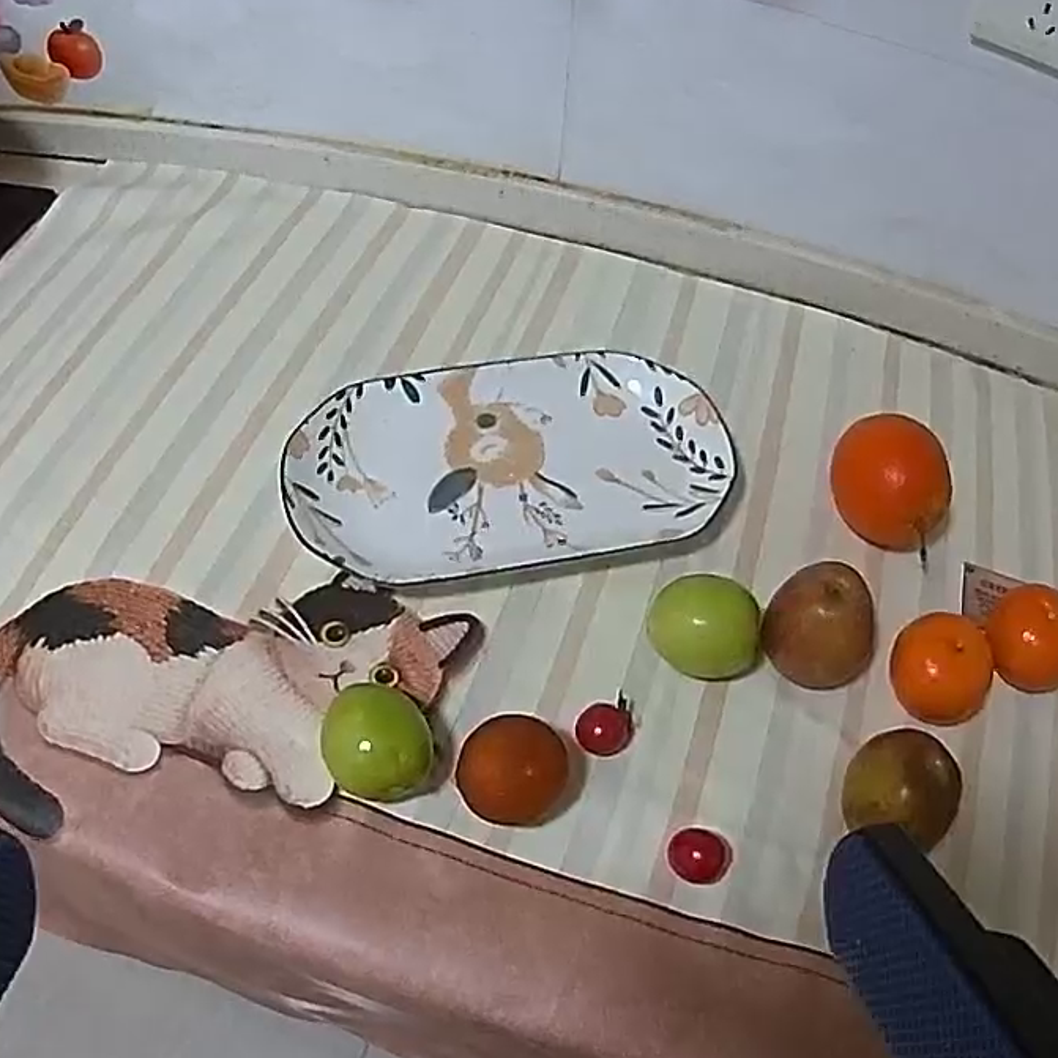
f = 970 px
Query: Of the large orange @ (886, 469) or the green apple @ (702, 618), which one would someone be wrong to call the one on the left in this photo?
Result: the large orange
Query: Which direction, left or right, in the image should the large orange @ (886, 469) be carried to place it onto the green apple?
Result: left
Query: If objects in the photo were listed from top to bottom, which of the large orange @ (886, 469) or the smaller orange @ (938, 661) would come later?
Result: the smaller orange
Query: If a label said the oval floral ceramic plate @ (562, 454) is longer than the large orange @ (886, 469), would the label be inaccurate?
Result: no
